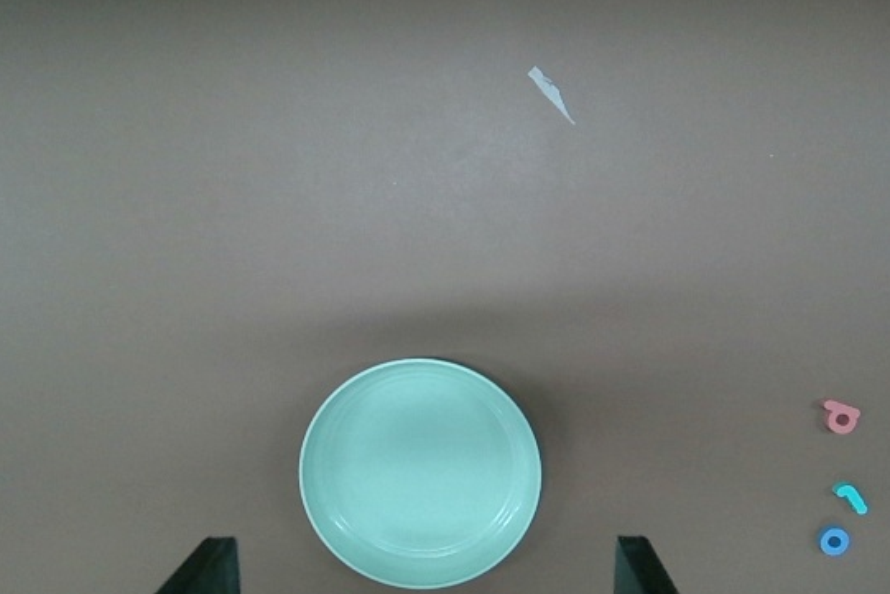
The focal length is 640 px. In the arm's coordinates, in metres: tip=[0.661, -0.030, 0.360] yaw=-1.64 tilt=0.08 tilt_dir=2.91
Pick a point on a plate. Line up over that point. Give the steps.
Plate: at (418, 458)
Where the gripper would land: (462, 312)
Gap right in the picture ~ -0.040 m
Gap up in the picture ~ -0.123 m
Picture right, in the arm's axes = (cos(yaw), sin(yaw)) = (cos(-1.64), sin(-1.64)) = (-0.069, -0.998)
Picture up, in the arm's axes = (-sin(yaw), cos(yaw)) = (0.998, -0.069)
Move = gap right * picture right + gap up * picture up = -0.040 * (-0.069, -0.998) + (-0.123) * (0.998, -0.069) = (-0.120, 0.048) m
Goal = tip + move = (0.661, -0.030) + (-0.120, 0.048) = (0.541, 0.018) m
Distance to move = sqrt((-0.120)**2 + 0.048**2) = 0.129 m
Lined up already (within 0.02 m)? 0.129 >= 0.02, so no
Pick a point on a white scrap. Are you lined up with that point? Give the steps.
White scrap: at (550, 89)
Where the gripper would land: (462, 312)
Gap right in the picture ~ 0.074 m
Gap up in the picture ~ 0.178 m
Picture right, in the arm's axes = (cos(yaw), sin(yaw)) = (cos(-1.64), sin(-1.64)) = (-0.069, -0.998)
Picture up, in the arm's axes = (-sin(yaw), cos(yaw)) = (0.998, -0.069)
Move = gap right * picture right + gap up * picture up = 0.074 * (-0.069, -0.998) + 0.178 * (0.998, -0.069) = (0.173, -0.086) m
Goal = tip + move = (0.661, -0.030) + (0.173, -0.086) = (0.834, -0.116) m
Distance to move = sqrt(0.173**2 + (-0.086)**2) = 0.193 m
Lined up (within 0.02 m)? 0.193 >= 0.02, so no
